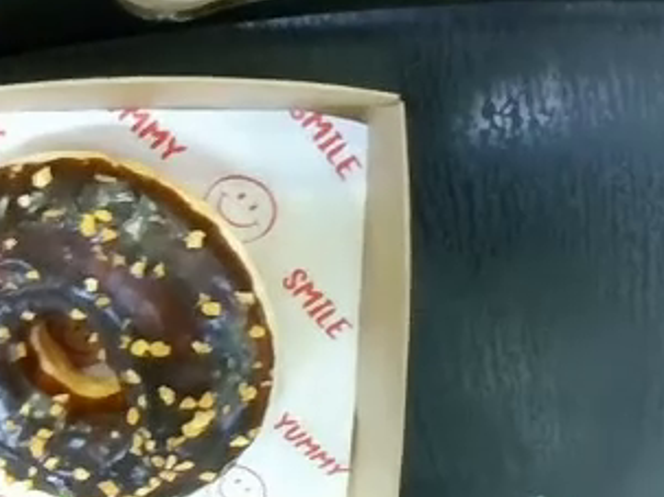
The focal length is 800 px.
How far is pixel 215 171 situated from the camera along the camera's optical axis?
0.163 m

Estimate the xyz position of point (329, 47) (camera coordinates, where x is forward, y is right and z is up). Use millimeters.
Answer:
(178, 0, 46)

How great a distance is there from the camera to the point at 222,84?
15.5cm

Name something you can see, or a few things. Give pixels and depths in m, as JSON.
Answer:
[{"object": "tray", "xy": [634, 248], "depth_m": 0.196}]

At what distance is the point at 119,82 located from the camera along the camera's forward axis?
15.3cm

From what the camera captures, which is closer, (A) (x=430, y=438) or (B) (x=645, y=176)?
(B) (x=645, y=176)

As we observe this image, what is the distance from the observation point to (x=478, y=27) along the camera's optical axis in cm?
17.5

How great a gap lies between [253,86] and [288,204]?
0.026 metres

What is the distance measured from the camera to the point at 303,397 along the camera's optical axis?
7.33 inches

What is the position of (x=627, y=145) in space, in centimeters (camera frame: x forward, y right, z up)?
(18.5, 7.2, 2.6)

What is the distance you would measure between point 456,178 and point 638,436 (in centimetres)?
9.9

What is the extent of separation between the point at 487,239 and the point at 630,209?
0.123 feet

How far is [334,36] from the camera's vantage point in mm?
177

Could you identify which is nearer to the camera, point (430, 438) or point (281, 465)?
point (281, 465)

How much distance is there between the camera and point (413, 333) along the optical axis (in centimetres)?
20.8

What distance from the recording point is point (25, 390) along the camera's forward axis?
178mm

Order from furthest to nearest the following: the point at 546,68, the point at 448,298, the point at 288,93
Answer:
the point at 448,298, the point at 546,68, the point at 288,93
